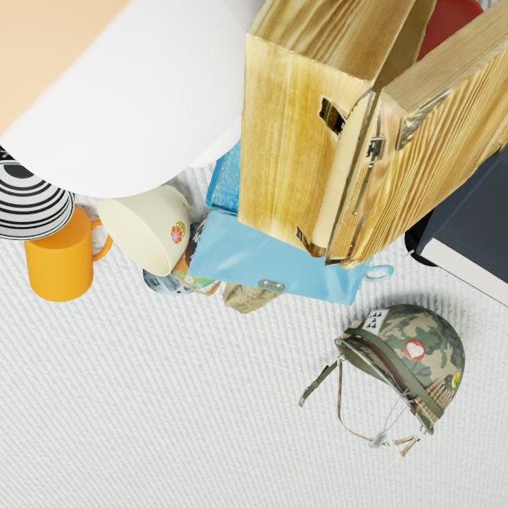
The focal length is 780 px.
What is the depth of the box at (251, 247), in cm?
93.2
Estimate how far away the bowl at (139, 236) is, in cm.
92.7
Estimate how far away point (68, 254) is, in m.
0.916
